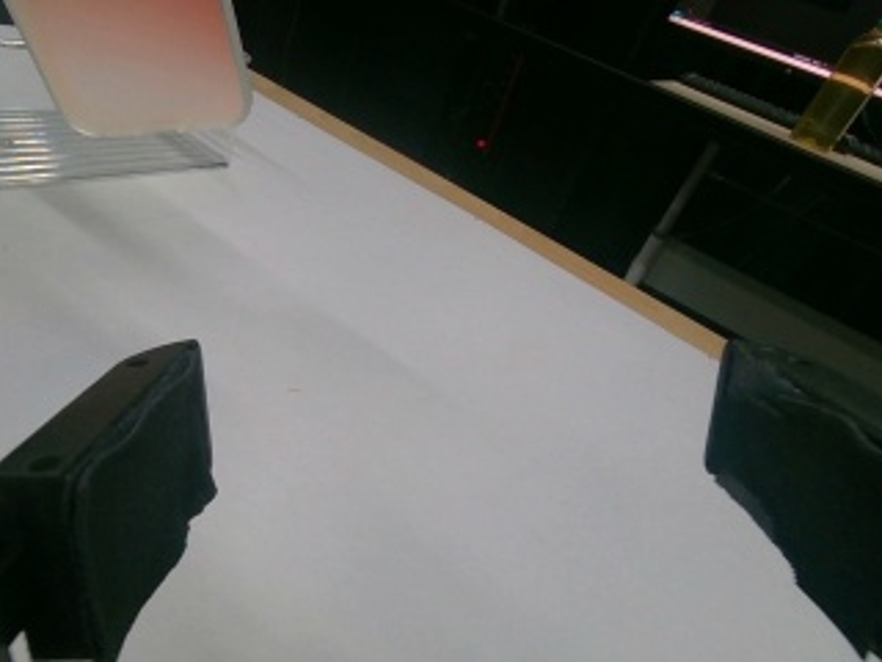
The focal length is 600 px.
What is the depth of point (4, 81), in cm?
41.8
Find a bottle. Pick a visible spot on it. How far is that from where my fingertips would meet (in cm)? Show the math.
Where the fingertips would meet: at (451, 365), depth ~ 11.2 cm
Bottle: at (866, 62), depth ~ 100.5 cm
Ahead = object depth - fingertip depth = 100.5 - 11.2 = 89.3 cm
Right of the fingertips ~ 77.4 cm
Down from the fingertips ~ -46.0 cm
Distance = sqrt(ahead**2 + right**2 + down**2) = sqrt(89.3**2 + 77.4**2 + (-46.0)**2) = 126.8 cm
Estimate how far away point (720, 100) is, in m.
1.293
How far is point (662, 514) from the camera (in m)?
0.259
